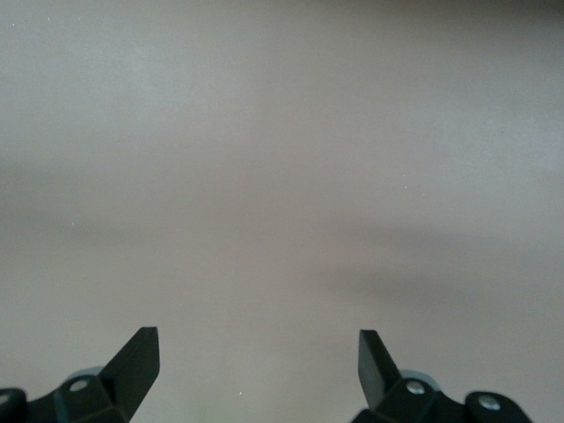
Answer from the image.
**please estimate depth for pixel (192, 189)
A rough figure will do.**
558 mm.

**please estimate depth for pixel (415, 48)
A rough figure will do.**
507 mm.

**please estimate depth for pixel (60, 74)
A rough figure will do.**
525 mm.

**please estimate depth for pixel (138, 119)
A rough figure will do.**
537 mm.

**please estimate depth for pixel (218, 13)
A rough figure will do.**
502 mm.

